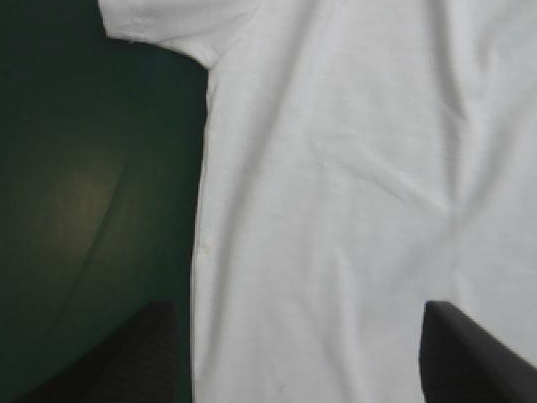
fingertip-to-T-shirt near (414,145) distance (meters)	0.185
